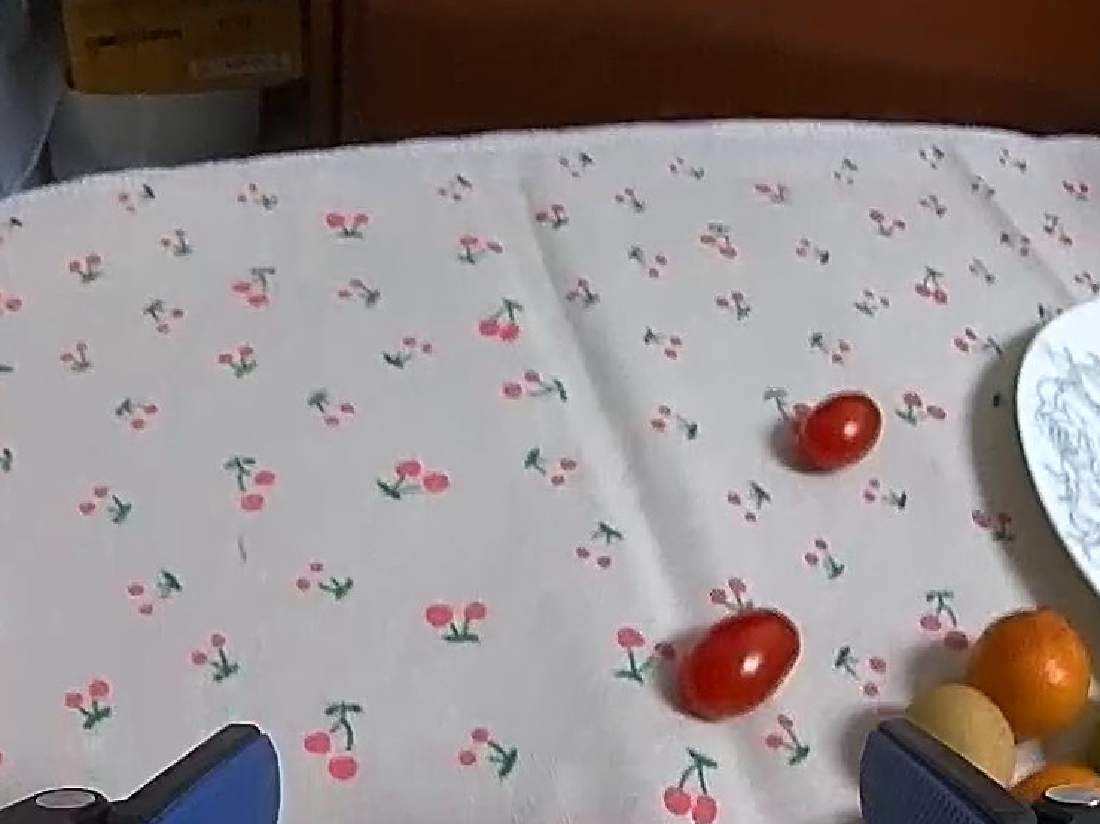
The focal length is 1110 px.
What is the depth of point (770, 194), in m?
0.40
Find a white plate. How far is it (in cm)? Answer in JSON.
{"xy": [1094, 388], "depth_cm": 33.3}
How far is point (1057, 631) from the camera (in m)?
0.24
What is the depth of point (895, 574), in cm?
28.3
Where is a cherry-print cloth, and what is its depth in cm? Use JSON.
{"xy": [401, 455], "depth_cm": 29.0}
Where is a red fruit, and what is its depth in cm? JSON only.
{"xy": [739, 664], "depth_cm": 24.0}
